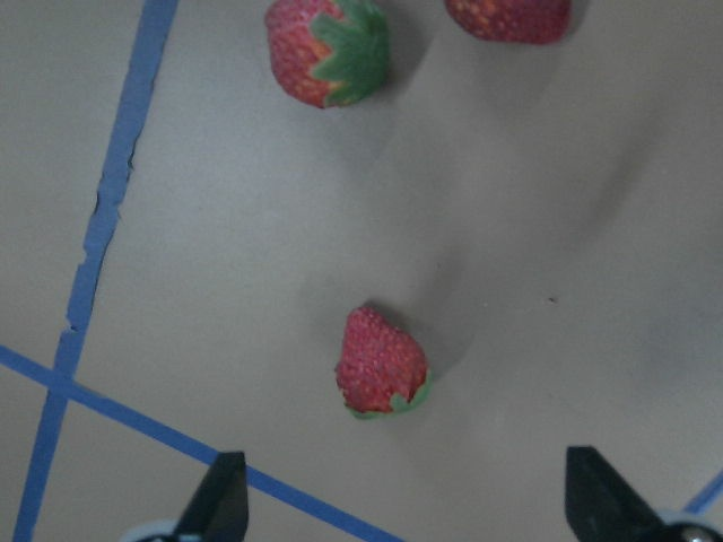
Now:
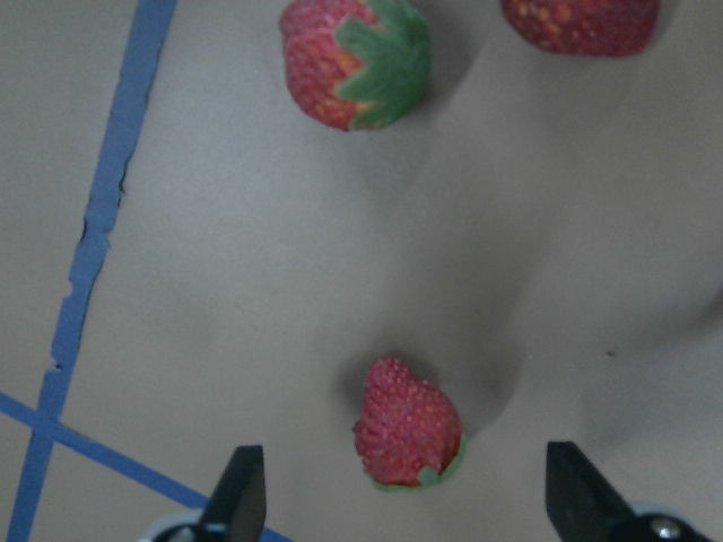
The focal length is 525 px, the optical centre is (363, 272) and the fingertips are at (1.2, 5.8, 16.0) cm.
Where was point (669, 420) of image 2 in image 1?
[606, 359]
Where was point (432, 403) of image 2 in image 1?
[401, 342]
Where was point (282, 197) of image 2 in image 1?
[270, 168]
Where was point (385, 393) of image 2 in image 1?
[361, 335]
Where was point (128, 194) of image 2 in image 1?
[136, 169]
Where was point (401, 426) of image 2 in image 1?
[375, 361]
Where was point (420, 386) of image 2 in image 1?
[391, 330]
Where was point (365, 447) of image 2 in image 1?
[345, 381]
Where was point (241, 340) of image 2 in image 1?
[236, 298]
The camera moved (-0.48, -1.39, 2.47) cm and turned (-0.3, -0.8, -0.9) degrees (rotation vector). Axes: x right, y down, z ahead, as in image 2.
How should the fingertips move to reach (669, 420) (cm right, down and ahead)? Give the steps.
In image 1: (606, 359)
Lens distortion: small
Without the rotation = (606, 359) rotated by (0.3, 0.8, 0.9) degrees = (613, 361)
Shift in y = 361 - 420 = -59 px
Pixels from centre = 361 - 272 = 89 px
Depth = (focal length * move down - pixels from centre * move ahead) / shift = (525 * (-1.39) - 89 * 2.47) / (-59) = (-729.75 - 219.83) / (-59) = -949.58 / (-59) = 16.1 cm
Right of the camera = (x - centre x) * depth / focal length = (669 - 363) * 16.1 / 525 = 9.4 cm
Down from the camera = (y - centre y) * depth / focal length = (420 - 272) * 16.1 / 525 = 4.5 cm
From the fingertips = (right, down, depth) - fingertips = (9.4, 4.5, 16.1) - (1.2, 5.8, 16.0) = (8.2, -1.3, 0.1) cm
Would the fingertips close on that exact spot? no
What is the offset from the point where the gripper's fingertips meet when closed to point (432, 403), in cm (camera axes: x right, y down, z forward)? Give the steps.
In image 1: (401, 342)
Lens distortion: small
Without the rotation = (401, 342) rotated by (0.3, 0.8, 0.9) degrees = (407, 340)
Shift in y = 340 - 403 = -63 px
Pixels from centre = 340 - 272 = 68 px
Depth = (focal length * move down - pixels from centre * move ahead) / shift = (525 * (-1.39) - 68 * 2.47) / (-63) = (-729.75 - 167.96) / (-63) = -897.71 / (-63) = 14.2 cm
Right of the camera = (x - centre x) * depth / focal length = (432 - 363) * 14.2 / 525 = 1.9 cm
Down from the camera = (y - centre y) * depth / focal length = (403 - 272) * 14.2 / 525 = 3.5 cm
From the fingertips = (right, down, depth) - fingertips = (1.9, 3.5, 14.2) - (1.2, 5.8, 16.0) = (0.7, -2.3, -1.8) cm
Would the fingertips close on that exact spot? no
